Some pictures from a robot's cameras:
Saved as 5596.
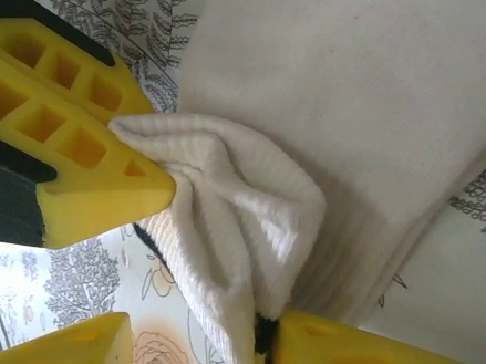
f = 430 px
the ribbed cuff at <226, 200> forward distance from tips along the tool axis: 24 mm
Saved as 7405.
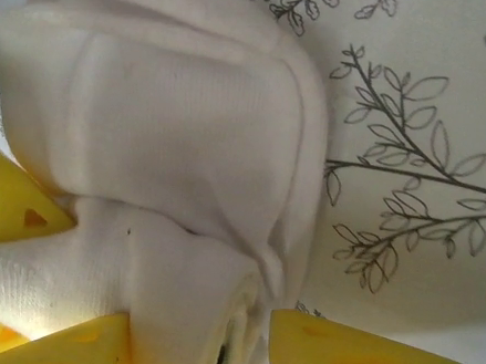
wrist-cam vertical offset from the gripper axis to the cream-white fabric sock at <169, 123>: up 41 mm
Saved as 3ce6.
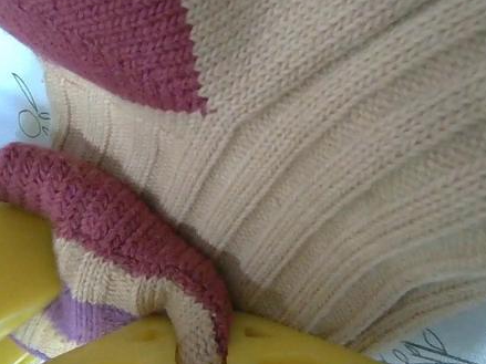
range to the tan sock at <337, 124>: 70 mm
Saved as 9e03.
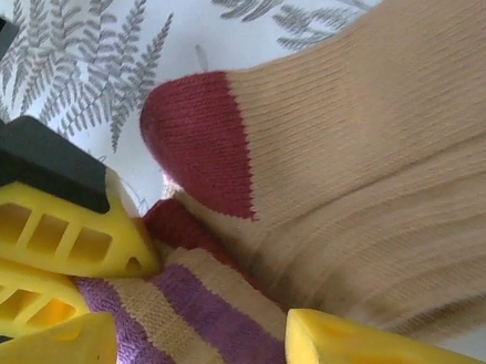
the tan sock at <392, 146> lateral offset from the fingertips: right 48 mm
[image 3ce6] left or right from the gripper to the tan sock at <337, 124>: right
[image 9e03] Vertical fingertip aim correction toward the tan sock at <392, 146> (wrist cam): up
